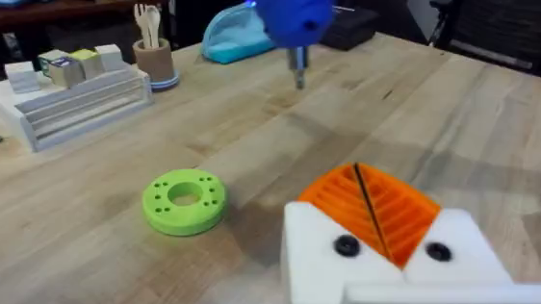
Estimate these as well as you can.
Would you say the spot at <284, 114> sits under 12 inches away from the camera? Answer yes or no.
no
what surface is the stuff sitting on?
a light wooden tabletop
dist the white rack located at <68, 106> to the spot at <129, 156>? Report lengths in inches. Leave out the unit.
4.6
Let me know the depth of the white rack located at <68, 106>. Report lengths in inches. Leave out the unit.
18.8
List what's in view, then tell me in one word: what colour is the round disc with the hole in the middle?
Green
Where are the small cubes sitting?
They're lined up on top of the white rack.
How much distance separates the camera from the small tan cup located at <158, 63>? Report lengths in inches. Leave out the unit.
22.7
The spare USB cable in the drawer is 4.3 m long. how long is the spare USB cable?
The spare USB cable is 4.3 m long.
